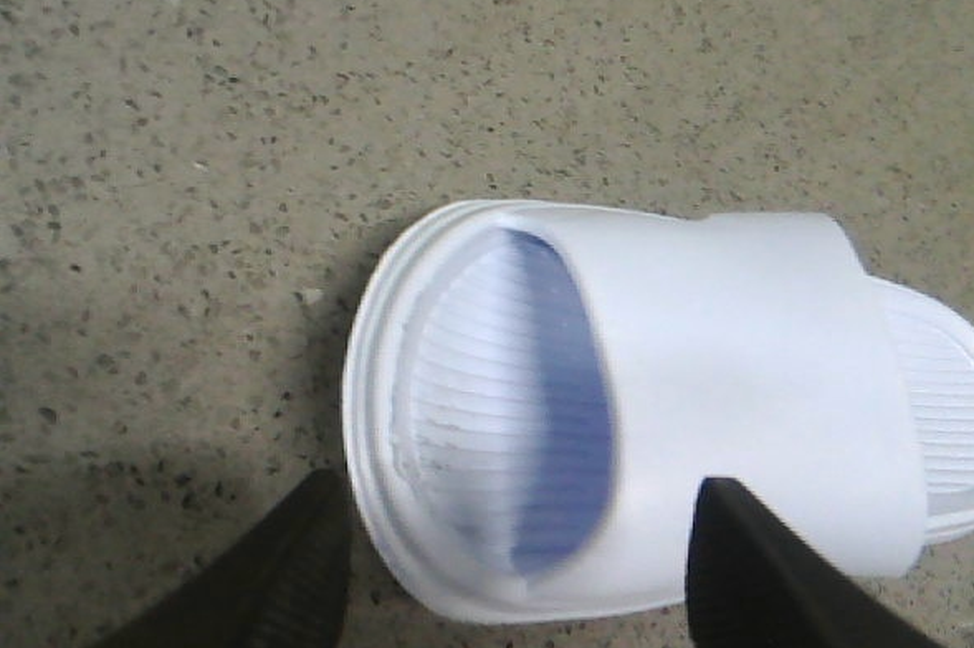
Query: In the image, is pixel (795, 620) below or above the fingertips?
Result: below
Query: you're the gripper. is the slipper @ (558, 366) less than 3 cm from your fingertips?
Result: no
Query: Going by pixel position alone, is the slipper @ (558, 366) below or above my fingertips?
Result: above
